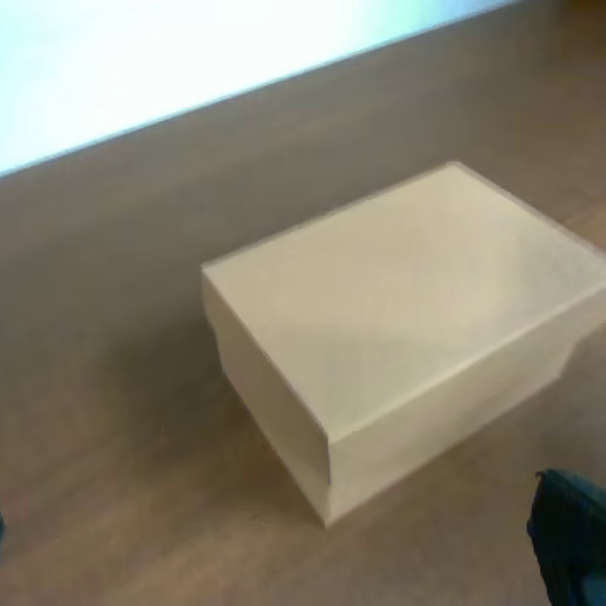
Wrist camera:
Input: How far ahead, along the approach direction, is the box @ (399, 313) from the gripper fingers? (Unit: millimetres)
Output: approx. 184 mm
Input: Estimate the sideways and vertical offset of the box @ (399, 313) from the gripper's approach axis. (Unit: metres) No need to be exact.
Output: right 0.07 m, down 0.06 m
